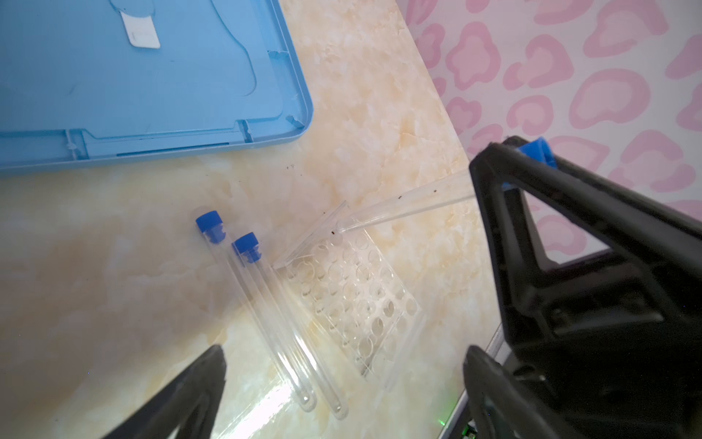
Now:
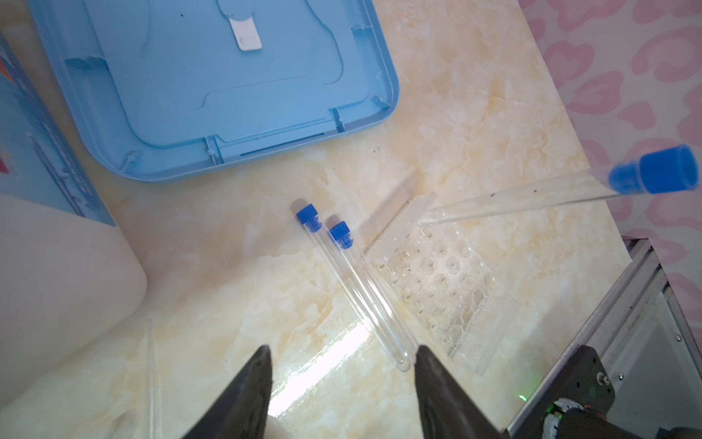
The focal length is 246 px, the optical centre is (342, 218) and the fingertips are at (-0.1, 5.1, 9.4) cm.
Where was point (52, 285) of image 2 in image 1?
out of view
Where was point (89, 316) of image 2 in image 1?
out of view
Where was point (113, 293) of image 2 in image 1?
out of view
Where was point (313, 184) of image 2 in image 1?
[213, 196]
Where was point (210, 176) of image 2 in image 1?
[70, 174]
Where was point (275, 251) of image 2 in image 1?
[153, 270]
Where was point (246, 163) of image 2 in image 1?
[125, 164]
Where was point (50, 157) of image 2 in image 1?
out of view
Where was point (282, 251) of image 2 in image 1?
[164, 270]
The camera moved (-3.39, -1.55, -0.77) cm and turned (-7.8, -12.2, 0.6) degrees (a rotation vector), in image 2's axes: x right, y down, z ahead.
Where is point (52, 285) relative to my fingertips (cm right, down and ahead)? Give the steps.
Match in image 1: out of view, so can't triangulate
Estimated depth ≈ 8.0 cm
Right of the camera ≈ -9.4 cm
Down from the camera ≈ 2.0 cm
Offset = (right, down, depth) − fingertips = (-9.4, 2.0, 8.0) − (-0.1, 5.1, 9.4) = (-9.3, -3.1, -1.4) cm
Would closing now pinch that exact spot? no
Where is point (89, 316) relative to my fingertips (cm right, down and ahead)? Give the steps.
Match in image 1: out of view, so can't triangulate
Estimated depth ≈ 9.8 cm
Right of the camera ≈ -10.1 cm
Down from the camera ≈ 3.7 cm
Offset = (right, down, depth) − fingertips = (-10.1, 3.7, 9.8) − (-0.1, 5.1, 9.4) = (-10.0, -1.4, 0.4) cm
Would closing now pinch that exact spot? no
